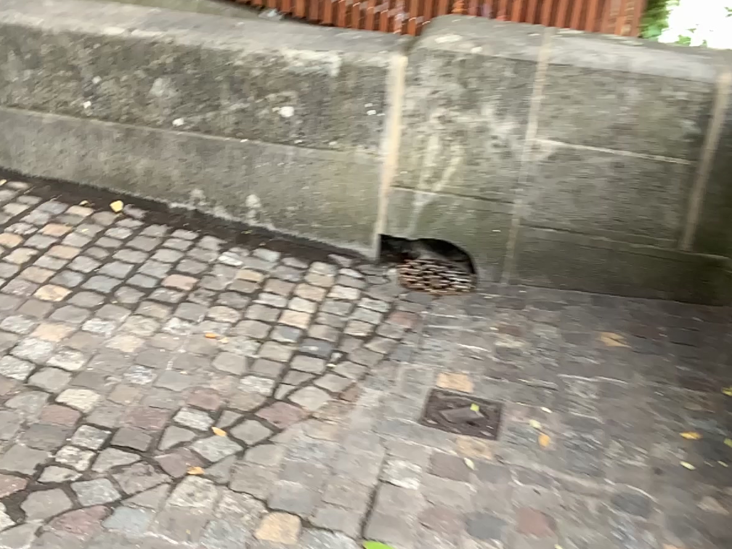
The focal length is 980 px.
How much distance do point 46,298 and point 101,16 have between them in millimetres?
1244

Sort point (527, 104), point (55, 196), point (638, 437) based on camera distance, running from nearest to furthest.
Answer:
point (638, 437), point (527, 104), point (55, 196)

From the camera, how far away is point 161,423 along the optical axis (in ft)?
7.93

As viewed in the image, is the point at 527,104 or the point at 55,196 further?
the point at 55,196

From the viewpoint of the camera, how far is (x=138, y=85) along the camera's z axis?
3432 mm

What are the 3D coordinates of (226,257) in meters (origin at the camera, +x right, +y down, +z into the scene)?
(-0.48, -0.06, 3.34)

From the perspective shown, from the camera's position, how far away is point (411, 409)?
8.58 ft

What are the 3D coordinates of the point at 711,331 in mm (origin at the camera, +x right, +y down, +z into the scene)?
(1111, 180, 3234)

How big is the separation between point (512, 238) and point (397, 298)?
49 centimetres

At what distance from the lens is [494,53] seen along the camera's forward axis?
127 inches

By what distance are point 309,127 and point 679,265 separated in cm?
135

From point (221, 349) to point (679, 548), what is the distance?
1299mm

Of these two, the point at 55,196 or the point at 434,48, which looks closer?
the point at 434,48

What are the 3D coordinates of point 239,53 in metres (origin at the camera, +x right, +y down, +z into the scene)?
(-0.43, -0.76, 3.34)

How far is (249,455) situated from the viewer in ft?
7.68

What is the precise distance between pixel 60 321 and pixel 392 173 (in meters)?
1.26

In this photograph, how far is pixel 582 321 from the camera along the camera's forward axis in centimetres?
323

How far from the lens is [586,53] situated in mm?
3176

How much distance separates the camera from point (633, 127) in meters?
3.21

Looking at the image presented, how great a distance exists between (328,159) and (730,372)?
4.82ft

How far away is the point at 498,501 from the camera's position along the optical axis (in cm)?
228

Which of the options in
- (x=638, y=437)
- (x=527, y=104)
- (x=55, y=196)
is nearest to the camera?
(x=638, y=437)
